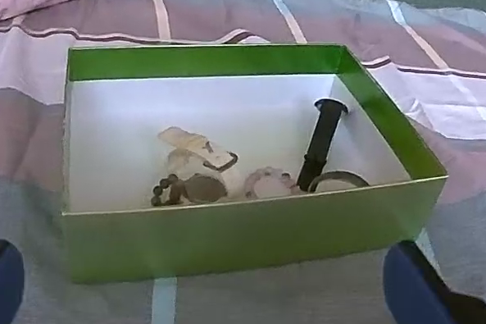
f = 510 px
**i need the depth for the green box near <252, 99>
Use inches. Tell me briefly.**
From the lens, the green box near <252, 99> is about 19.7 inches away.

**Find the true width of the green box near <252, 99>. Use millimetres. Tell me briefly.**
Edge to edge, the green box near <252, 99> spans 301 millimetres.

